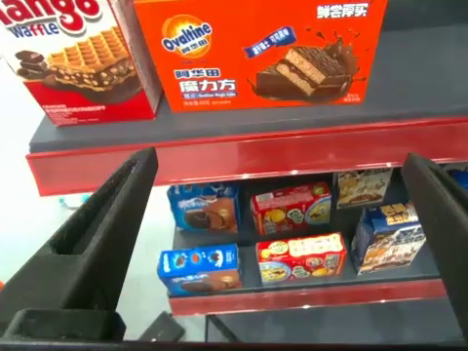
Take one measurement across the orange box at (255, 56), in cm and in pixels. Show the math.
Real span ≈ 15.5 cm
Edges: (152, 56), (373, 56)
Span in the image = 373 - 152 = 221 px
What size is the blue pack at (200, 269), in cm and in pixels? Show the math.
Real span ≈ 12.1 cm
Edges: (158, 274), (238, 266)
Span in the image = √((238 - 158)² + (274 - 266)²) = 80 px
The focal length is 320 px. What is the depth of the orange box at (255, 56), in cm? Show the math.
Depth = focal length · real span / span in the image = 320 · 15.5 / 221 = 22.4 cm
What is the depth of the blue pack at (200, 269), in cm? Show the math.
Depth = focal length · real span / span in the image = 320 · 12.1 / 80 = 48.4 cm
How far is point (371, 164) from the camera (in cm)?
24.1
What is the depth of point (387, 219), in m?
0.436
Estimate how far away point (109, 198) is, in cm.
10.0
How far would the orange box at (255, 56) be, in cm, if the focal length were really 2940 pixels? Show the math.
Depth = focal length · real span / span in the image = 2940 · 15.5 / 221 = 206.2 cm
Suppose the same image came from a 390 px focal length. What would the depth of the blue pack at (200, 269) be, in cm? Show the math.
Depth = focal length · real span / span in the image = 390 · 12.1 / 80 = 59.0 cm
